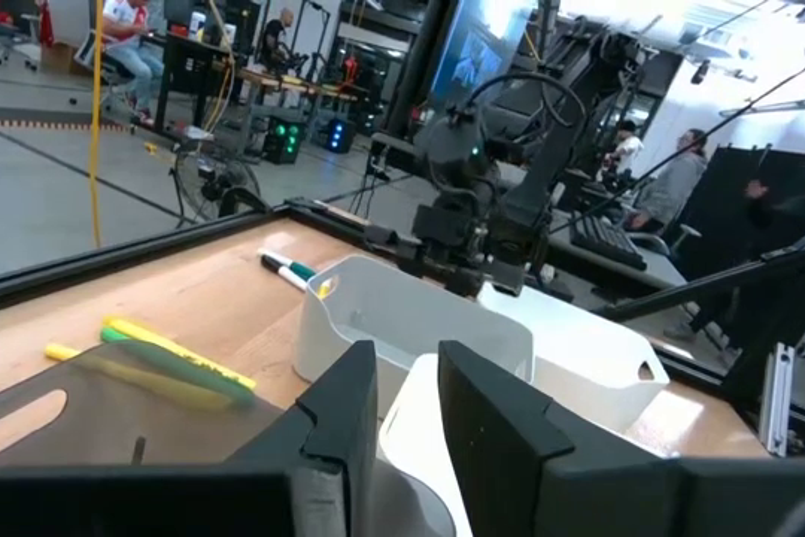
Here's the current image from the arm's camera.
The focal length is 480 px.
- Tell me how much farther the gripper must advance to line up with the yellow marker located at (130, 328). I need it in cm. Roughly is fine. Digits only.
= 25
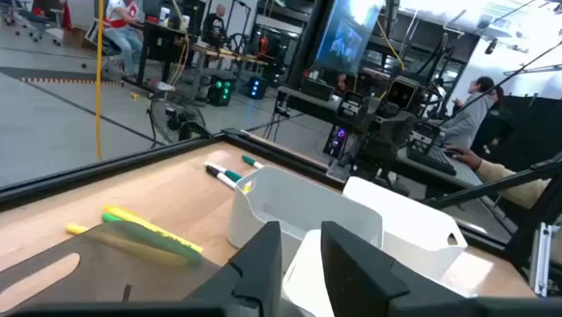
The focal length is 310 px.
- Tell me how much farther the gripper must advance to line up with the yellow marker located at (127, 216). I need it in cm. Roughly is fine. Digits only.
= 25
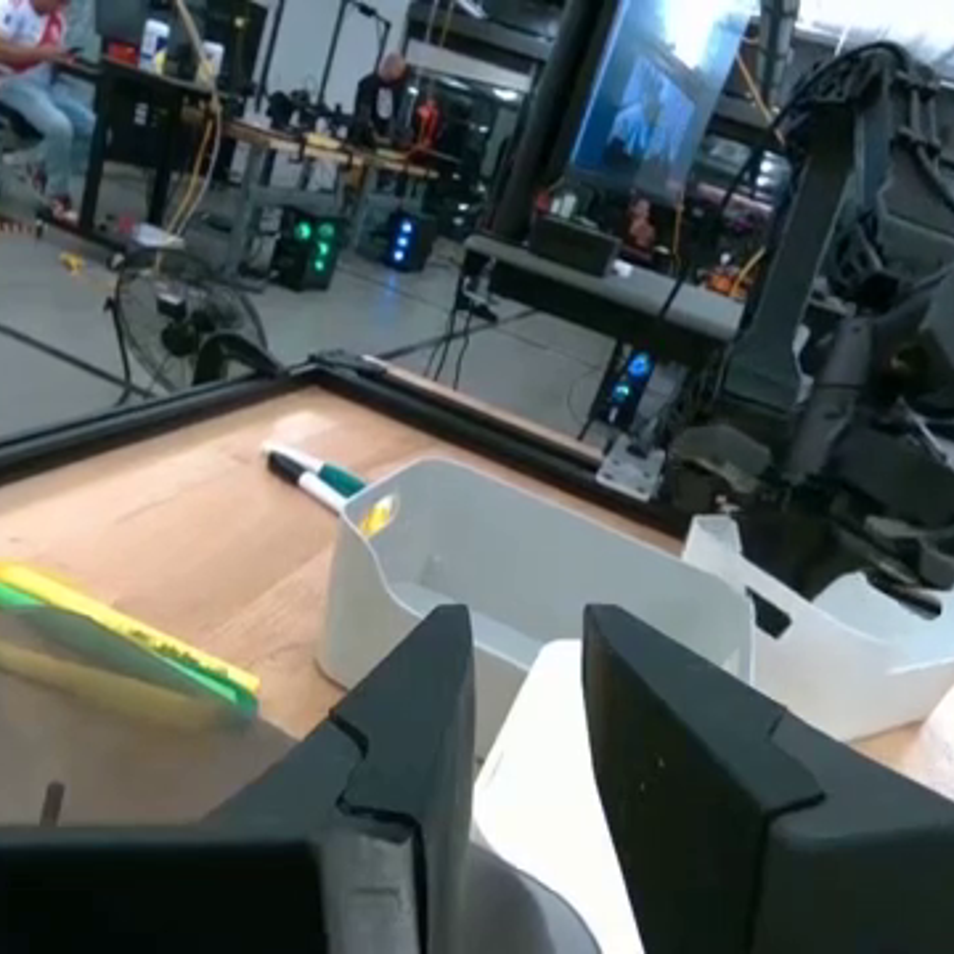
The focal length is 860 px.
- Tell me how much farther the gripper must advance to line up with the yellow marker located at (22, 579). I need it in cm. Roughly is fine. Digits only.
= 25
